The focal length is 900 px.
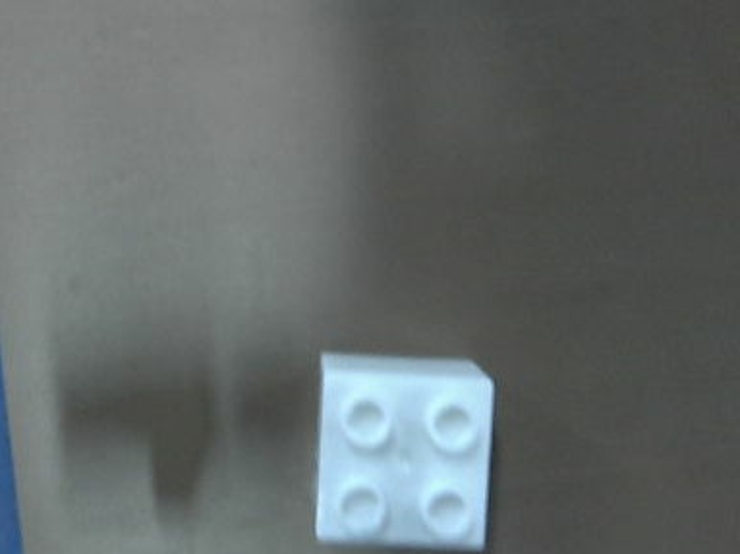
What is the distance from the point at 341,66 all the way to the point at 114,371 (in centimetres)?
7.9

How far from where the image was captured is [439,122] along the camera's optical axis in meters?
0.19

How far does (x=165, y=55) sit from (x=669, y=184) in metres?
0.11

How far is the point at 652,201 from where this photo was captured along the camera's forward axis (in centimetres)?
19.0

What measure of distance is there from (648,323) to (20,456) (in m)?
0.14

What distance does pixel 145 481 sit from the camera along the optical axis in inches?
7.42

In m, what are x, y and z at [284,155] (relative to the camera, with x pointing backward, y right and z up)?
(-0.184, -0.018, 0.025)

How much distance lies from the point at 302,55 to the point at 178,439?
0.08 metres

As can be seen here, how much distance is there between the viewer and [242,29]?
0.18 meters

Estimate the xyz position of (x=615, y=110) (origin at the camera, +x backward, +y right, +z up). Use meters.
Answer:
(-0.188, 0.050, 0.034)

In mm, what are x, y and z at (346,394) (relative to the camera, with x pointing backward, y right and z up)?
(-171, -4, -22)

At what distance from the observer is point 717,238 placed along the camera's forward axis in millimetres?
192

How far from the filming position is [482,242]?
0.620 ft

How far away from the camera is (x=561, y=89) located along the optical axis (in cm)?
18.7

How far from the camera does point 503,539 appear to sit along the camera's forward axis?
196mm

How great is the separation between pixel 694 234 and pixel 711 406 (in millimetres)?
37

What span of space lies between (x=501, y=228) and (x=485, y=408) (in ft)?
0.13

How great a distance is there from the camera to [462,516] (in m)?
0.17

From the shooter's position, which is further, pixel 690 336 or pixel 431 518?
pixel 690 336
